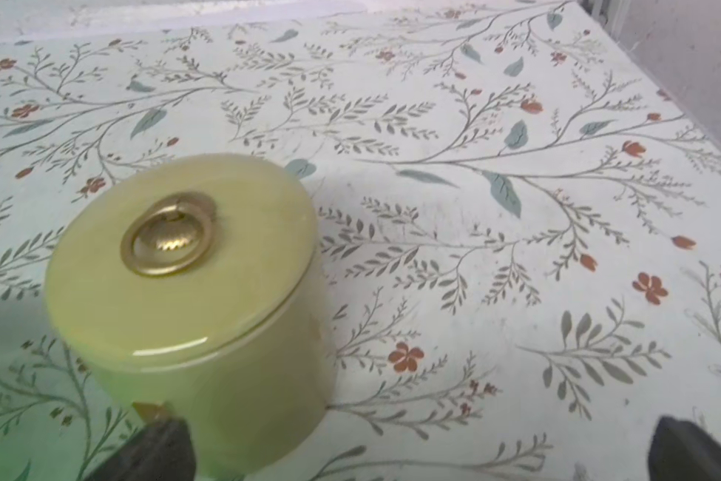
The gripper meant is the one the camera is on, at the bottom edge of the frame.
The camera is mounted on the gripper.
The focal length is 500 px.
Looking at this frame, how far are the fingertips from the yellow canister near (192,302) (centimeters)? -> 8.0
